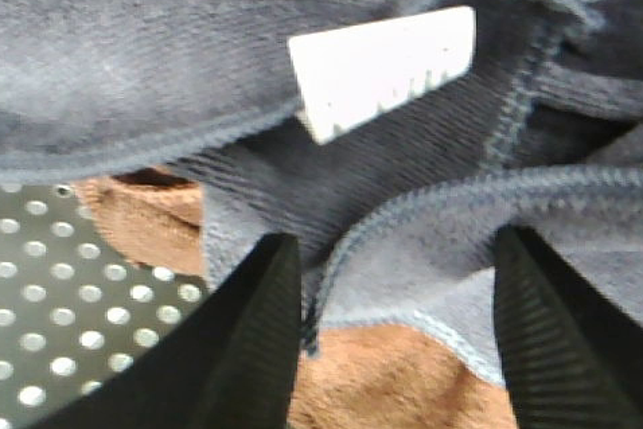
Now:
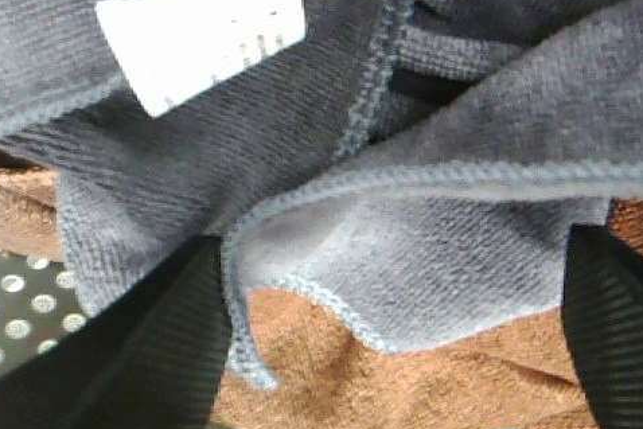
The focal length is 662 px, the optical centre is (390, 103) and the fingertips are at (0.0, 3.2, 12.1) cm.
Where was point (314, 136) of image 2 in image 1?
[449, 167]
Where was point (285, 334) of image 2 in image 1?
[397, 360]
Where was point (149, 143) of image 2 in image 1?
[296, 168]
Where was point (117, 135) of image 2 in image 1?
[269, 159]
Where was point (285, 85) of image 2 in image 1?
[424, 117]
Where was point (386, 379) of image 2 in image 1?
[501, 414]
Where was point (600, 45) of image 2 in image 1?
out of view
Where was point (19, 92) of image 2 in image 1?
[195, 116]
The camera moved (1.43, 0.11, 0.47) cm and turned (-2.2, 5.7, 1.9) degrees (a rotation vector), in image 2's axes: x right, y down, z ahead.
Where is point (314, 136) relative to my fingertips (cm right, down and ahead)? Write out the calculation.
Match in image 1: (449, 167)
Lens distortion: small
With the camera's turn undone = (449, 167) rotated by (2.2, -5.7, -1.9) degrees = (385, 140)
Shift in x = 385 − 314 = 71 px
Pixels from centre = 385 − 390 = -5 px
Depth = (focal length × move right − pixels from centre × move ahead) / shift = (662 × 1.43 − (-5) × 0.47) / 71 = (946.66 − (-2.35)) / 71 = 949.01 / 71 = 13.4 cm
Right of the camera = (x − centre x) × depth / focal length = (314 − 390) × 13.4 / 662 = -1.5 cm
Down from the camera = (y − centre y) × depth / focal length = (136 − 103) × 13.4 / 662 = 0.7 cm
Offset = (right, down, depth) − fingertips = (-1.5, 0.7, 13.4) − (0.0, 3.2, 12.1) = (-1.5, -2.5, 1.3) cm
Between the fingers? no
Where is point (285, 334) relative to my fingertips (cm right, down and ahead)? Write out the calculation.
Match in image 1: (397, 360)
Lens distortion: small
With the camera's turn undone = (397, 360) rotated by (2.2, -5.7, -1.9) degrees = (339, 333)
Shift in x = 339 − 285 = 54 px
Pixels from centre = 339 − 390 = -51 px
Depth = (focal length × move right − pixels from centre × move ahead) / shift = (662 × 1.43 − (-51) × 0.47) / 54 = (946.66 − (-23.97)) / 54 = 970.63 / 54 = 18.0 cm
Right of the camera = (x − centre x) × depth / focal length = (285 − 390) × 18.0 / 662 = -2.9 cm
Down from the camera = (y − centre y) × depth / focal length = (334 − 103) × 18.0 / 662 = 6.3 cm
Offset = (right, down, depth) − fingertips = (-2.9, 6.3, 18.0) − (0.0, 3.2, 12.1) = (-2.9, 3.1, 5.9) cm
Between the fingers? no
